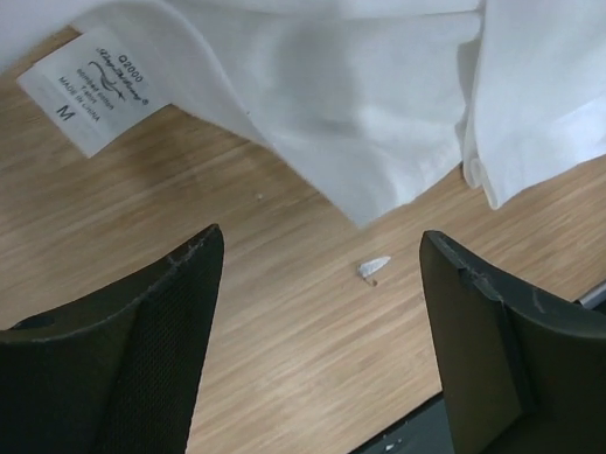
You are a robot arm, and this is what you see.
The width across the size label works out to 3.0 centimeters.
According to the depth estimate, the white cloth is 15.3 centimeters from the camera.
